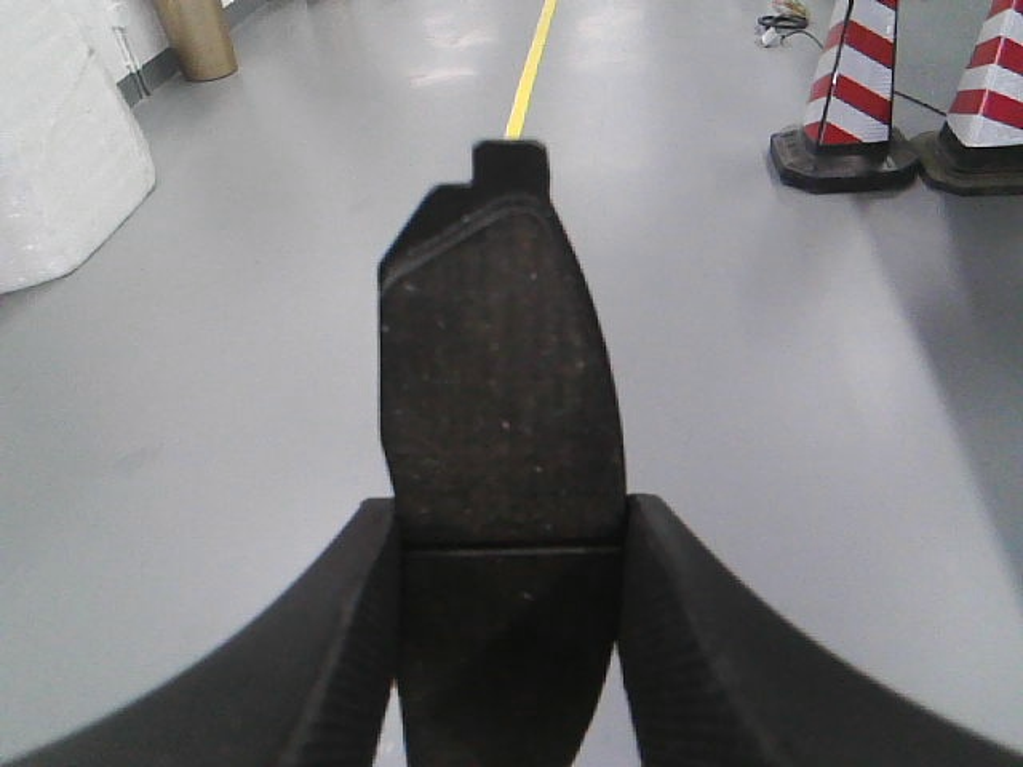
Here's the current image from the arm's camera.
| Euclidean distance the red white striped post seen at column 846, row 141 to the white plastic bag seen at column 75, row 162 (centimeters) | 218.6 |
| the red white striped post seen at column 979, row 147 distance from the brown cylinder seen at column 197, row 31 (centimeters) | 304.5 |
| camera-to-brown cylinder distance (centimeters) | 344.9 |
